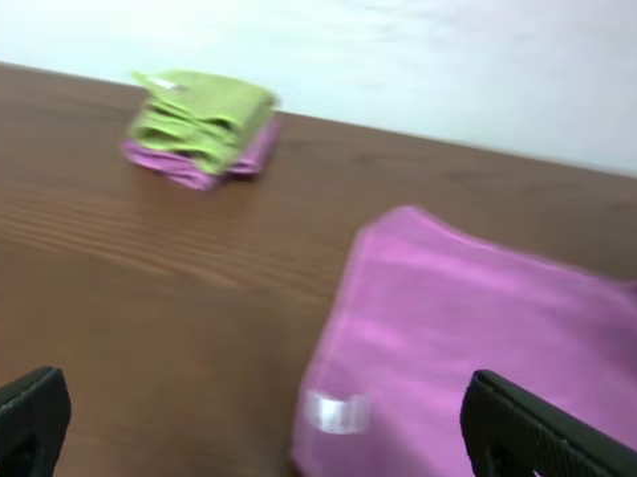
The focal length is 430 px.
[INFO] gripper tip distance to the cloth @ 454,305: 29.5 centimeters
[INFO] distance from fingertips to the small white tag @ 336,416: 18.5 centimeters
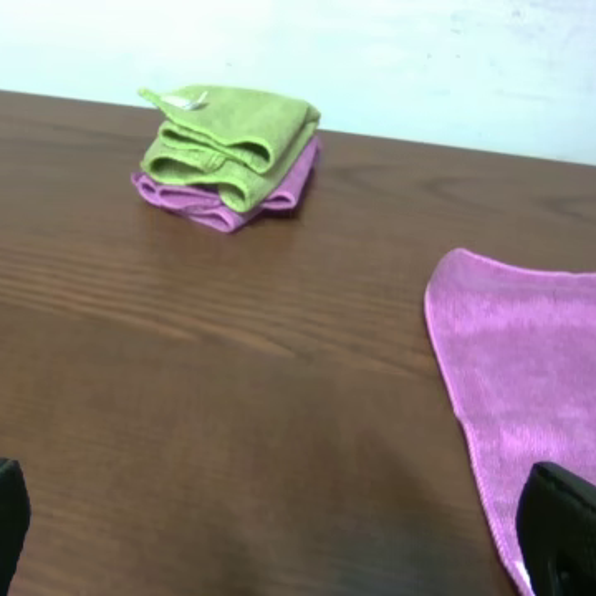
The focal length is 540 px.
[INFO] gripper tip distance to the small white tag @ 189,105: 40.7 centimeters
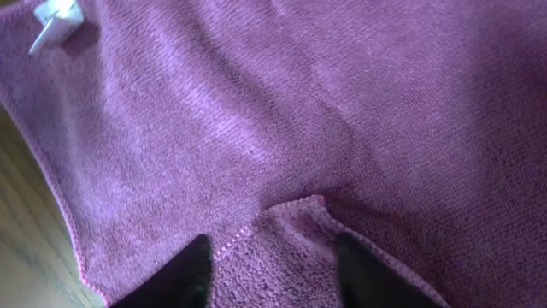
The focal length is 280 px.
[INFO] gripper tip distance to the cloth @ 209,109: 7.2 centimeters
